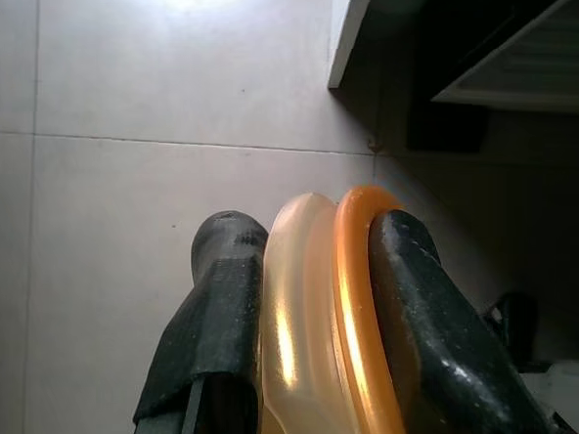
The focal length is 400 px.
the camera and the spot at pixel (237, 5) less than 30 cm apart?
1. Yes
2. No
2
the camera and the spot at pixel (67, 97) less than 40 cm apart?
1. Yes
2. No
2
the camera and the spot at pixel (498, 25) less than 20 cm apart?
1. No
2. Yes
1
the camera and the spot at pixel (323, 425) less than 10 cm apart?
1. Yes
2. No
1
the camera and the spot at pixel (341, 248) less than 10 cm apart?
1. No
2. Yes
2
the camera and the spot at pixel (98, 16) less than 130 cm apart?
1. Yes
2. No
1
